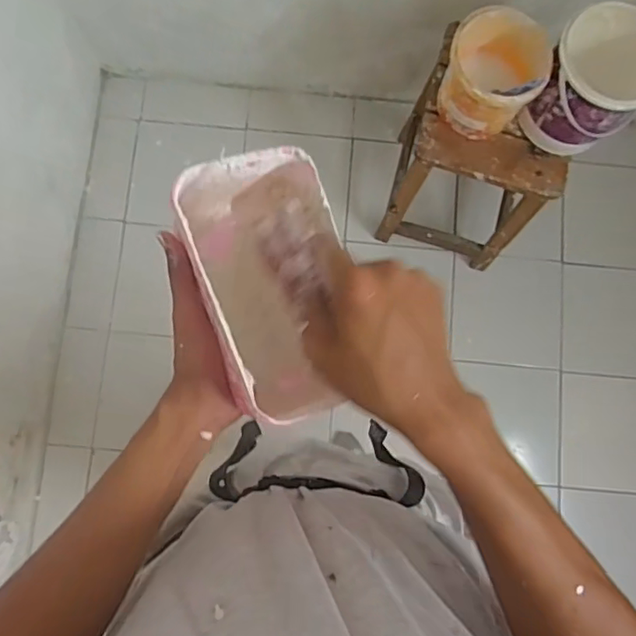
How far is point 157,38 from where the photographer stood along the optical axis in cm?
142.4

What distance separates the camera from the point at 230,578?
36.1 cm

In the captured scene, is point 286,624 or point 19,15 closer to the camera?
point 286,624

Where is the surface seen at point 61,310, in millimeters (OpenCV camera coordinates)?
(-657, -17, 1472)

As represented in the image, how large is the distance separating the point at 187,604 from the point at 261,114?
57.95 inches

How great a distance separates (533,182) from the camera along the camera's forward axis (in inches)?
42.66

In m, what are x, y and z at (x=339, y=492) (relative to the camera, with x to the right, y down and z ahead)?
(0.017, 0.139, 0.463)

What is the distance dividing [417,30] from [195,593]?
1.29 metres

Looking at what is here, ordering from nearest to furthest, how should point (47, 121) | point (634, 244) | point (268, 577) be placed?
1. point (268, 577)
2. point (47, 121)
3. point (634, 244)

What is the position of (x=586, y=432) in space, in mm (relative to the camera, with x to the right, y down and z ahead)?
(752, 321, 1635)

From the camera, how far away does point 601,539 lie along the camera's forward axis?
1.55 metres

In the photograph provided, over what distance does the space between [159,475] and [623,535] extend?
1.51 m

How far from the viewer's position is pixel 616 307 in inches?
64.42

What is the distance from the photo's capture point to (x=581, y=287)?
165.2 centimetres

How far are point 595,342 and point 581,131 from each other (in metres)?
0.82

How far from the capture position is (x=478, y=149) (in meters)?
1.05

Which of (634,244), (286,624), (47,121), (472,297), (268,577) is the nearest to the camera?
(286,624)

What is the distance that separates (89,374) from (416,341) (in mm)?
1337

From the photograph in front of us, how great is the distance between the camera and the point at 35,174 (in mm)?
1299

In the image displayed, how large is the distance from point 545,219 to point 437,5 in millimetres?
668

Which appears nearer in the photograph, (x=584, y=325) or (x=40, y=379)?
(x=40, y=379)

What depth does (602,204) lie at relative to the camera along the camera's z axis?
1645mm
